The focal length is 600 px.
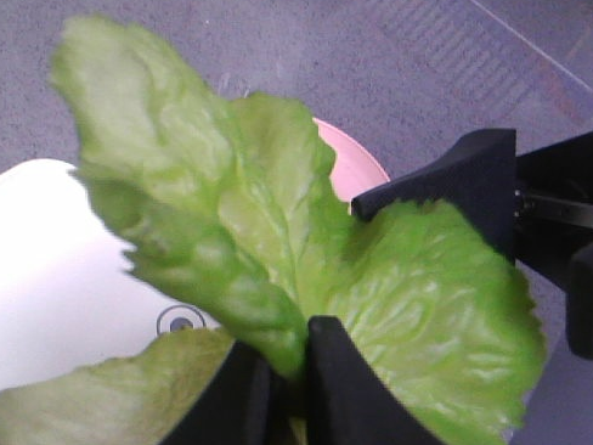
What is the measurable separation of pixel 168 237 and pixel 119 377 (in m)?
0.052

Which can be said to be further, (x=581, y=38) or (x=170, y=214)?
(x=581, y=38)

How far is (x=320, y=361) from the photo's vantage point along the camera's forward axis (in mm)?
98

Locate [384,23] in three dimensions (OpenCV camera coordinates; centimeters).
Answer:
(11.7, -26.5, 80.3)

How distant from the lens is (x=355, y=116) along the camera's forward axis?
26.44 inches

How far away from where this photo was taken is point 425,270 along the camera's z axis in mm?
156

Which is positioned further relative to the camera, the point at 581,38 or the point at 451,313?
the point at 581,38

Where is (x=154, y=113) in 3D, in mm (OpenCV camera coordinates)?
(-25, -19, 105)

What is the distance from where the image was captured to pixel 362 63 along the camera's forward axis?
73.3cm

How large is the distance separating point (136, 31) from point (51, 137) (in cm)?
44.9

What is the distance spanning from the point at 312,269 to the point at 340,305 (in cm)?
1.1

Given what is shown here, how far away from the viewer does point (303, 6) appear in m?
0.760

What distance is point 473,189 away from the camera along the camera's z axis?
0.741 feet

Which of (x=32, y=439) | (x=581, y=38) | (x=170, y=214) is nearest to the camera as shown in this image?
(x=170, y=214)

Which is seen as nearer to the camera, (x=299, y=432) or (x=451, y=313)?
(x=299, y=432)

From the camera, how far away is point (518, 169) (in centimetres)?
24.2

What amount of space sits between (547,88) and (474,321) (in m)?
0.783

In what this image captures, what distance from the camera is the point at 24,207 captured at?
455 mm

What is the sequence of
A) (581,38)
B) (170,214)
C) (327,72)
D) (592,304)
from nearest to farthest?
(170,214)
(592,304)
(327,72)
(581,38)

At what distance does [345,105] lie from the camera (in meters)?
0.676

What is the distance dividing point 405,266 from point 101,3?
1.934ft

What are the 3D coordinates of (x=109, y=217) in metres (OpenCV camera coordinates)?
(-0.030, -0.001, 0.095)

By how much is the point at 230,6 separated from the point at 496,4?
1.244 ft
